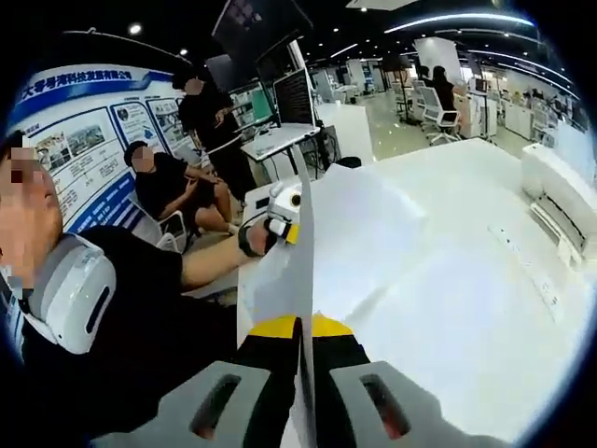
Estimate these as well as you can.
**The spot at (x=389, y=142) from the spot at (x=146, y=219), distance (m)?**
Roughly 3.43 m

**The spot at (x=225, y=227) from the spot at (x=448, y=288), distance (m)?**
Roughly 1.72 m

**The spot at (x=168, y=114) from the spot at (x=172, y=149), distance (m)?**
Roughly 0.66 m

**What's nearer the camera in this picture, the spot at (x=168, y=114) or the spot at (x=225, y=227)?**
The spot at (x=225, y=227)

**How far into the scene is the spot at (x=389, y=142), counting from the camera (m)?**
Roughly 2.75 m

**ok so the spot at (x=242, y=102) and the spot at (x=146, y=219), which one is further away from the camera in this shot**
The spot at (x=242, y=102)

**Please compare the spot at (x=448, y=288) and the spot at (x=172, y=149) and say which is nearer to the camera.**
The spot at (x=448, y=288)

